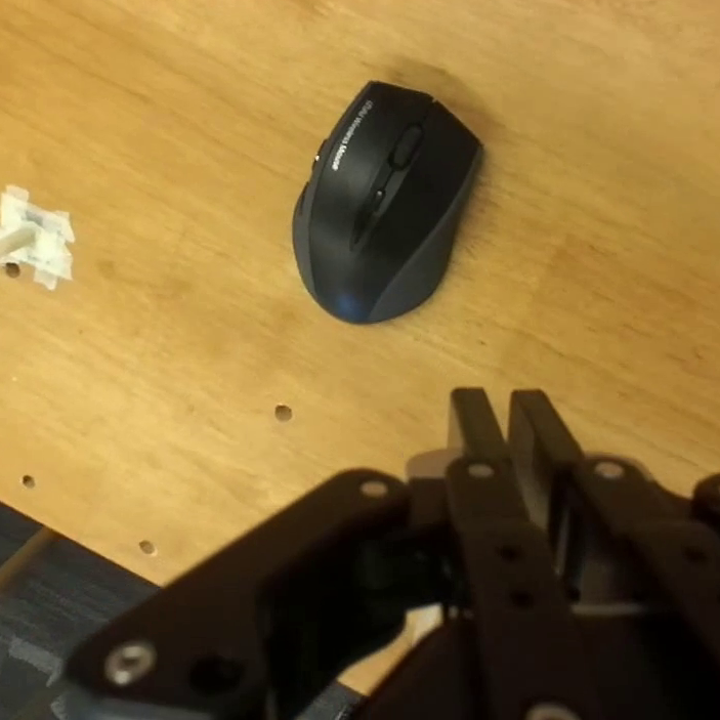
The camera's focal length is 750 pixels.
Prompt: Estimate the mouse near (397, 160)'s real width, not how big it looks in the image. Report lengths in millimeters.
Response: 67 millimeters

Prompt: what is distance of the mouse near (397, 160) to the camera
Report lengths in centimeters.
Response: 30.8 centimeters

